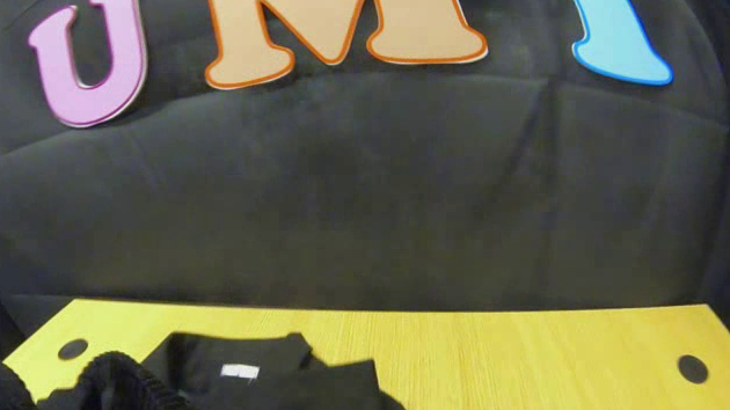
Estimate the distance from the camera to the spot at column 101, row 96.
45.2 cm
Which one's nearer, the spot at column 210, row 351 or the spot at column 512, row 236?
the spot at column 210, row 351
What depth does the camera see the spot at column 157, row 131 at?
48.2 cm
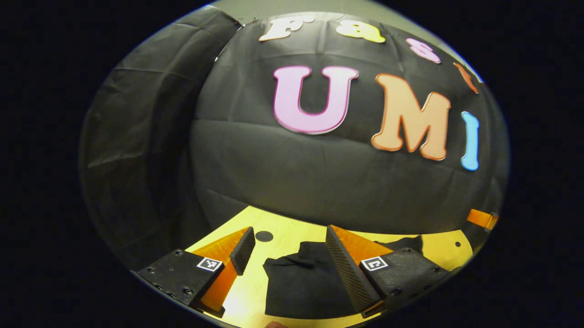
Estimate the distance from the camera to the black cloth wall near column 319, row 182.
45.8 cm
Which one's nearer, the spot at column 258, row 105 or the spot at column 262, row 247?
the spot at column 262, row 247
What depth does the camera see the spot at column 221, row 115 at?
52.1 cm
